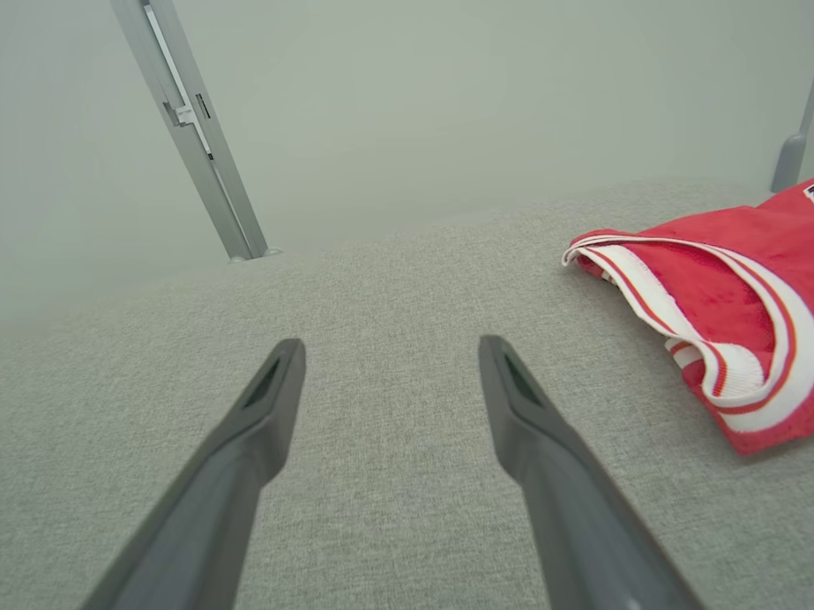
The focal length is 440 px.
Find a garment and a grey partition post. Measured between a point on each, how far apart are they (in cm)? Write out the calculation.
Garment: pixel (785, 287), depth ~ 20.1 cm
Grey partition post: pixel (217, 195), depth ~ 72.2 cm
Difference in the image plane ~ 49.3 cm
Depth difference = 72.2 - 20.1 = 52.1 cm
Distance = sqrt(difference in the image plane**2 + depth difference**2) = sqrt(49.3**2 + 52.1**2) = 71.7 cm
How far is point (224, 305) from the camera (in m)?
0.355
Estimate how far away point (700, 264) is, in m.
0.232
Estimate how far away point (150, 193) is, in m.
0.714
